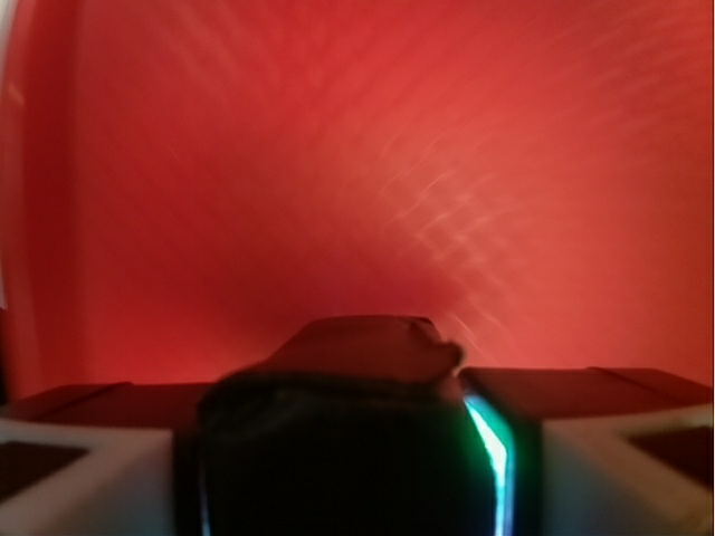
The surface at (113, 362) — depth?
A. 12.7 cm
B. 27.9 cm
A
